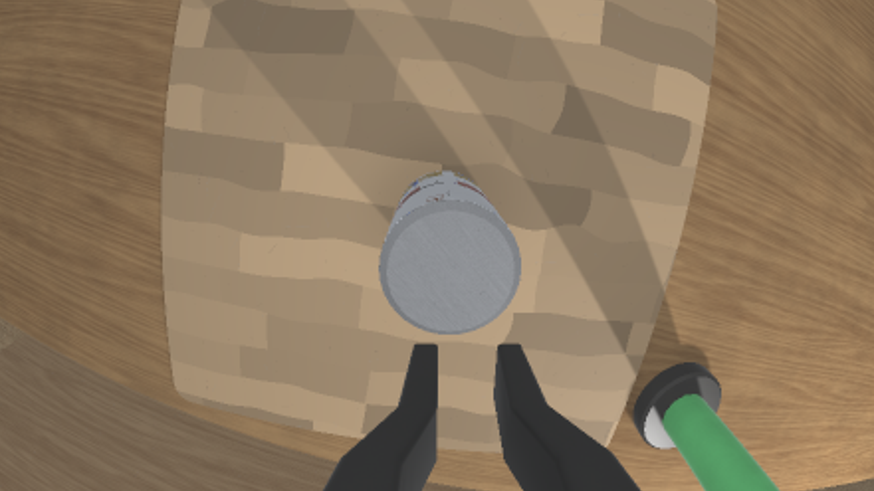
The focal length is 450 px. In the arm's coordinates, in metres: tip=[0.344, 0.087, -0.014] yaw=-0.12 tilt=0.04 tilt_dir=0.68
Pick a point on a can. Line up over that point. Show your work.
Can: at (448, 256)
Going straight down, the gripper lands at: (452, 271)
Gap right in the image ~ -0.002 m
Gap up in the image ~ 0.007 m
Image right, in the arm's axes = (cos(yaw), sin(yaw)) = (cos(-0.12), sin(-0.12)) = (0.993, -0.120)
Image up, in the arm's axes = (-sin(yaw), cos(yaw)) = (0.120, 0.993)
Move = gap right * image right + gap up * image up = -0.002 * (0.993, -0.120) + 0.007 * (0.120, 0.993) = (-0.001, 0.007) m
Target = tip + move = (0.344, 0.087) + (-0.001, 0.007) = (0.343, 0.094) m
Length of the move = sqrt((-0.001)**2 + 0.007**2) = 0.007 m
Already lined up (within 0.02 m)? 0.007 < 0.02, so yes
